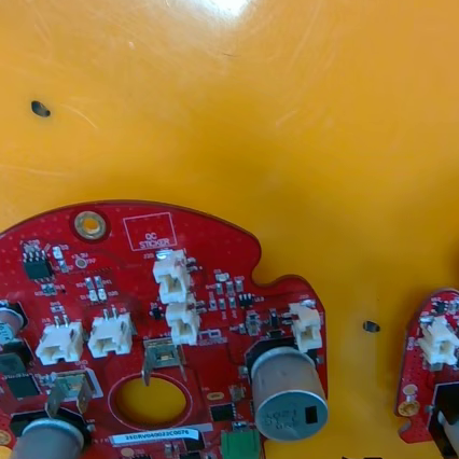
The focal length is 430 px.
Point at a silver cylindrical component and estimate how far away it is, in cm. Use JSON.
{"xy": [288, 394], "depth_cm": 9.0}
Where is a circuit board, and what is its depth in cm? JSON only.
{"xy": [83, 275], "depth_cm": 9.0}
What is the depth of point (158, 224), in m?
0.086
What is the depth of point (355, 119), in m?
0.094
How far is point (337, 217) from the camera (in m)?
0.102
